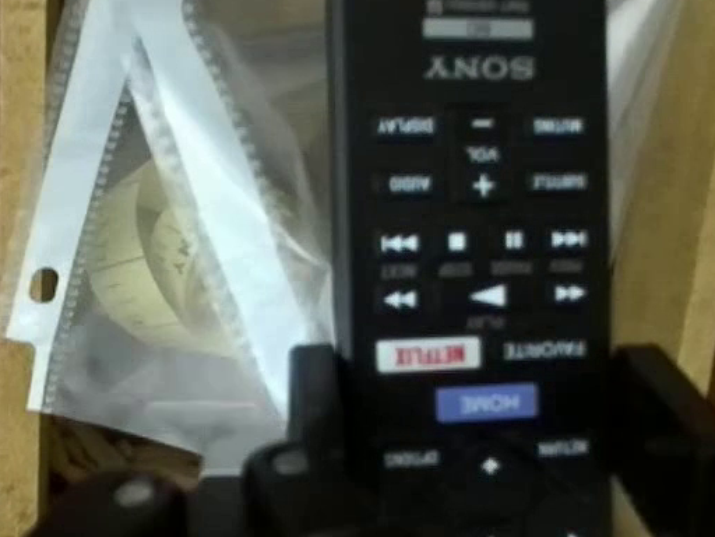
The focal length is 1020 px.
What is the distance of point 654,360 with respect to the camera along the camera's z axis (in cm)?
15.9

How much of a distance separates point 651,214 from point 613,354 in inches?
5.59

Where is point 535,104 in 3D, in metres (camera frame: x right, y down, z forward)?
(0.027, -0.025, 0.161)

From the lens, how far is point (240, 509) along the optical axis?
0.12 meters

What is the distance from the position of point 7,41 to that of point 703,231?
181 mm

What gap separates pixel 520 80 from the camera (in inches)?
6.32

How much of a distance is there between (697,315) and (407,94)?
0.15 metres

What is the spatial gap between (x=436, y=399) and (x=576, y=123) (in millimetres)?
48

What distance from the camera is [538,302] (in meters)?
0.16

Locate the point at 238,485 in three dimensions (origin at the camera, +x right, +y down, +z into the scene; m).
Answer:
(-0.015, 0.027, 0.127)

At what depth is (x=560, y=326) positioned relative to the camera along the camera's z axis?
0.531 feet

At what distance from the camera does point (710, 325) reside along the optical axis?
0.921 ft

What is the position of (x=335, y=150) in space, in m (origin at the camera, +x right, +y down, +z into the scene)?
(-0.003, -0.018, 0.154)

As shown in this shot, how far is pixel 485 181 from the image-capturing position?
0.16m

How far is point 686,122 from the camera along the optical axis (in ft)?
0.94

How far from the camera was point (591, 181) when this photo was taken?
164 mm
